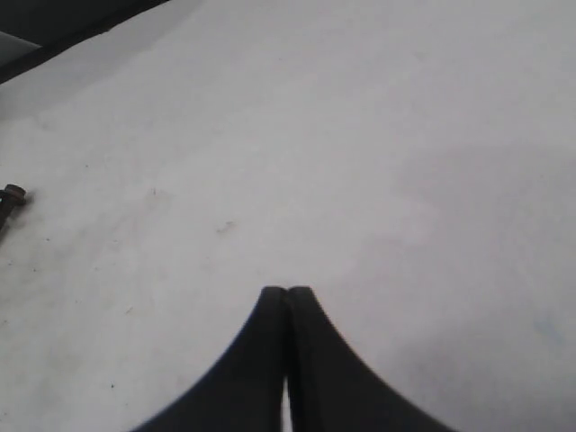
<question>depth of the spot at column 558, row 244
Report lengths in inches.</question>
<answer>7.9in</answer>
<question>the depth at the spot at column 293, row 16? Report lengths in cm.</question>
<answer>39.2cm</answer>
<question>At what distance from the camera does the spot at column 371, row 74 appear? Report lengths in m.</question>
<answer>0.312m</answer>
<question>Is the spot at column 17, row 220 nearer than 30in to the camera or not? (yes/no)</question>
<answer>yes</answer>
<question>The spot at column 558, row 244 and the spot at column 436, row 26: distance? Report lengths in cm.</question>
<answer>19.0cm</answer>
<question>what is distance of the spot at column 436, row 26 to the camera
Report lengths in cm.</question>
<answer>32.2cm</answer>
